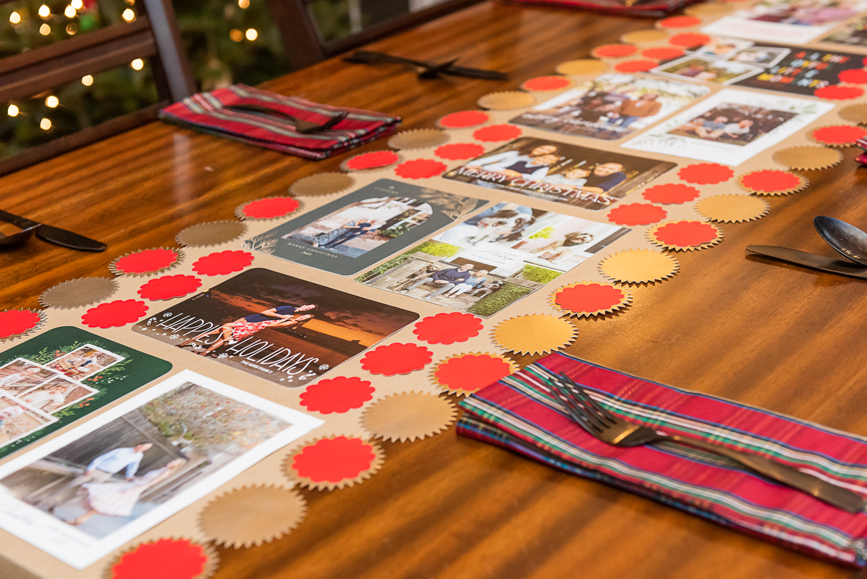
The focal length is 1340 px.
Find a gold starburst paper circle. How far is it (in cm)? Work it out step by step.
Position in the image: (252, 516)
Edges: (198, 525), (306, 505)
Size in the image = sqrt((306 - 198)^2 + (525 - 505)^2) = 110 px
Physical size ≈ 6.4 cm
Distance = focal length * physical size / size in the image = 1340 * 6.4 / 110 = 78.0 cm
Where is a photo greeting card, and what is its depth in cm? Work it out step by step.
Position in the image: (276, 324)
Edges: (135, 324), (416, 319)
Size in the image = sqrt((416 - 135)^2 + (324 - 319)^2) = 281 px
Physical size ≈ 19.9 cm
Distance = focal length * physical size / size in the image = 1340 * 19.9 / 281 = 94.9 cm
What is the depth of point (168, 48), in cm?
145.3
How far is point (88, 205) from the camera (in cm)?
118.1
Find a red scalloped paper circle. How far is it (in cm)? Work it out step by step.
Position in the image: (334, 459)
Edges: (292, 466), (374, 453)
Size in the image = sqrt((374 - 292)^2 + (466 - 453)^2) = 83 px
Physical size ≈ 5.1 cm
Distance = focal length * physical size / size in the image = 1340 * 5.1 / 83 = 82.3 cm
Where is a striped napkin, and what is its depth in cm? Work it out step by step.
Position in the image: (276, 120)
Edges: (163, 108), (394, 131)
Size in the image = sqrt((394 - 163)^2 + (131 - 108)^2) = 232 px
Physical size ≈ 22.8 cm
Distance = focal length * physical size / size in the image = 1340 * 22.8 / 232 = 131.7 cm
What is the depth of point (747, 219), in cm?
104.7
